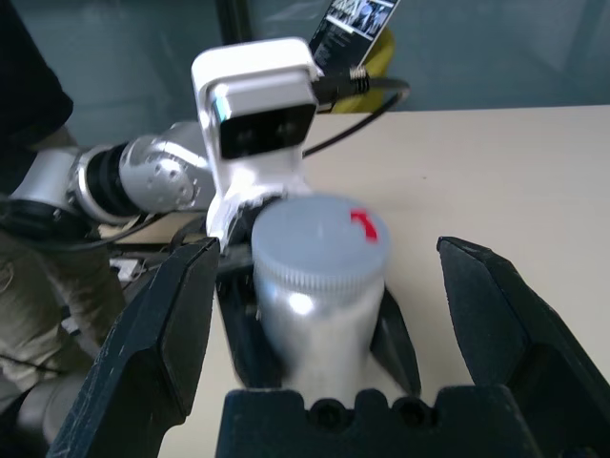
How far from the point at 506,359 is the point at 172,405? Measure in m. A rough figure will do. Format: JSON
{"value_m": 0.07}
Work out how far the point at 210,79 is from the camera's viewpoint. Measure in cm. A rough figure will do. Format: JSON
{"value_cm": 17}
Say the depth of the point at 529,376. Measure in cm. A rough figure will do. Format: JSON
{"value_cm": 8}
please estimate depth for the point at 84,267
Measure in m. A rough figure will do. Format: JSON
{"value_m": 0.71}
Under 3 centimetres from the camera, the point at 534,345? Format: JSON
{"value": false}
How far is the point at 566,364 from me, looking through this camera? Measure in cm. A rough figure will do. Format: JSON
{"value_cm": 7}
